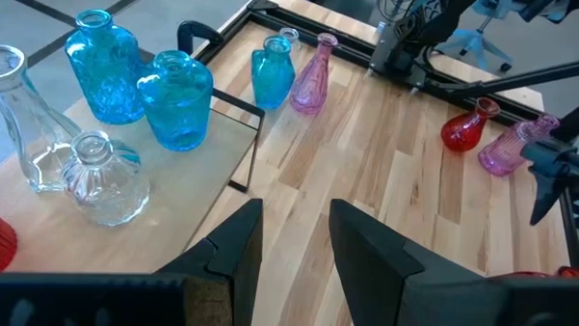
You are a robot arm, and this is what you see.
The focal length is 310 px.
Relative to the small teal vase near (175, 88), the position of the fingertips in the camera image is lower.
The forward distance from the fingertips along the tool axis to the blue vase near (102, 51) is 20.1cm.
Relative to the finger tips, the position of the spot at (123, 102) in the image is higher.
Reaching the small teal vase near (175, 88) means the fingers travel 9.7cm to the left, 2.0cm up and 18.4cm forward.
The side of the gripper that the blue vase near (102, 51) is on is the left.
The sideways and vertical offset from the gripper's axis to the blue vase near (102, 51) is 16.6cm to the left and 5.1cm up.
